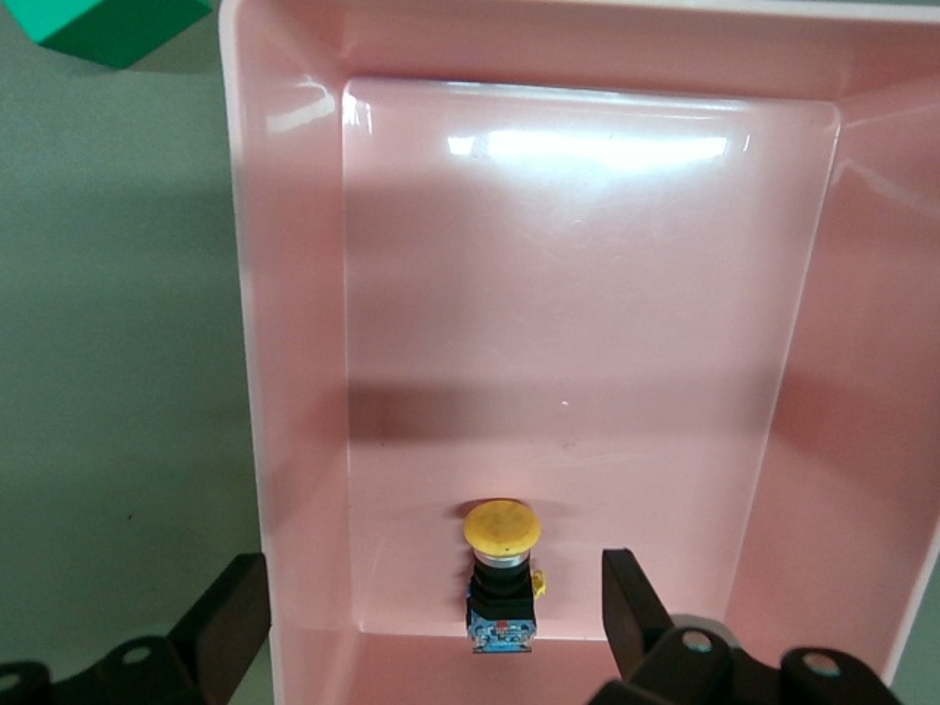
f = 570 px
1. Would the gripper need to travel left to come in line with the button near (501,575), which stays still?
No.
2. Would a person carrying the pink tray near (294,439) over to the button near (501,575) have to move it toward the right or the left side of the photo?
Right.
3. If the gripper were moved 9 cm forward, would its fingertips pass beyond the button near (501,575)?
No.
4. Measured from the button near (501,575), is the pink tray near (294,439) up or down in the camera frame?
Up.
